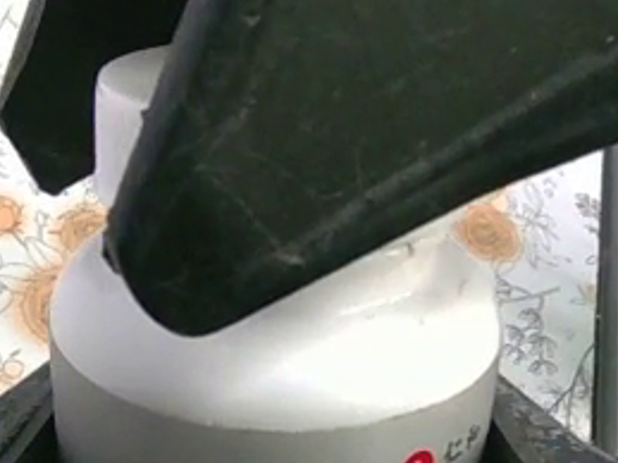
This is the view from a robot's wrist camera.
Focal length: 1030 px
the point at (445, 421) depth from viewpoint:
102 mm.
the point at (299, 48) depth:
77 mm.
distance between the point at (445, 421) and the point at (306, 39):
44 mm.
